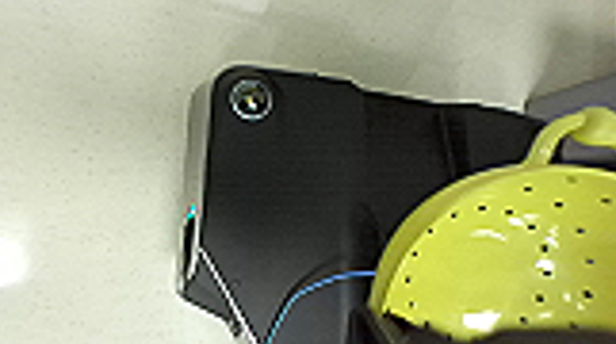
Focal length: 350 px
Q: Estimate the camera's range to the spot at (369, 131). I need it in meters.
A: 0.559 m.
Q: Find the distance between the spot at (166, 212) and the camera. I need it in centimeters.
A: 69.1 cm.
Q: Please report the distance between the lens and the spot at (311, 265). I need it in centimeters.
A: 43.7 cm.
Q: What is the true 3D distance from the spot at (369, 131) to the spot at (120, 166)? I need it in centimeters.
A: 48.2 cm.
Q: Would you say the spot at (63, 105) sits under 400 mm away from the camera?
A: No.
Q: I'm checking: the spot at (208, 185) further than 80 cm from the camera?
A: No.
